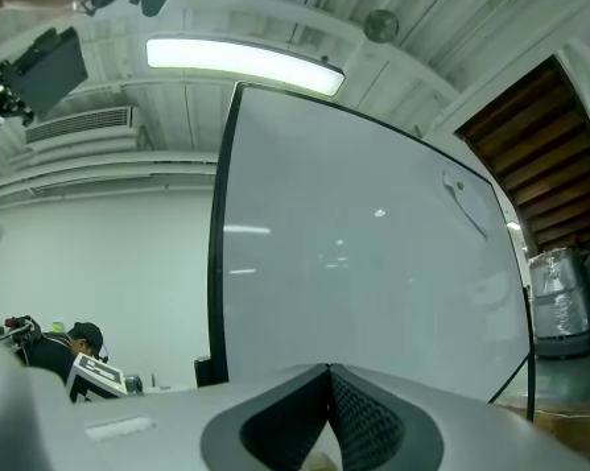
Operator: Estimate the distance from the camera to the whiteboard seen at (367, 263). Tell me briefly.
Robot: Close to 37.7cm.
Operator: Which is the more distant of the point at (202, 213) and the point at (463, 119)? Answer in a sentence.
Robot: The more distant is the point at (202, 213).
Operator: What distance is the point at (276, 252) from the camera at? Tell me briefly.
Robot: Looks like 33.7cm.
Operator: farther from camera: the point at (393, 242) than the point at (407, 356)? Return a boolean.
Robot: true
Operator: In this photo, does the point at (194, 304) lie less than 100cm from the point the shot was taken from? Return a boolean.
Robot: false
Operator: Please report the distance between the lens and the point at (382, 251). Tell me briefly.
Robot: Roughly 39.7cm.
